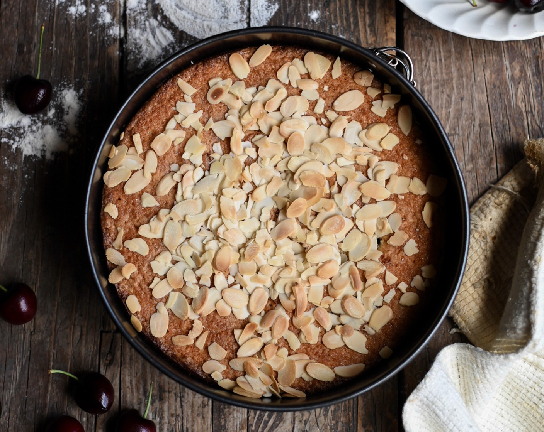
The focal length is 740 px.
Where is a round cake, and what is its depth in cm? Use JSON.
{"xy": [273, 221], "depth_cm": 44.8}
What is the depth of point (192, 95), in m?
0.459
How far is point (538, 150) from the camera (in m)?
0.488
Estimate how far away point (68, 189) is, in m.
0.517
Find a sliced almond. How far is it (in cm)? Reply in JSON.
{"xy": [349, 101], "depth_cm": 45.5}
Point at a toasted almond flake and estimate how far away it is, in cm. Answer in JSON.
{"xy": [158, 321], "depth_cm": 45.2}
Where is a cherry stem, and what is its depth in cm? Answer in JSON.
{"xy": [40, 51], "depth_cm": 51.6}
